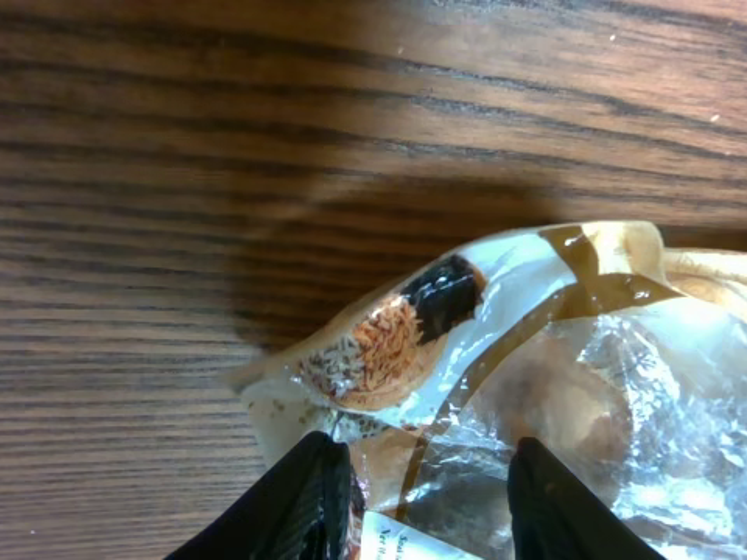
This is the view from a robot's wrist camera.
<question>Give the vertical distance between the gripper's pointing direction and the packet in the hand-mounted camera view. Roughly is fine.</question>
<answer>11mm up.</answer>
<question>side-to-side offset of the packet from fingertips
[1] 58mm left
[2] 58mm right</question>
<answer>[2]</answer>
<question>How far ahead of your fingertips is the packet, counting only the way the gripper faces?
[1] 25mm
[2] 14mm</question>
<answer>[2]</answer>
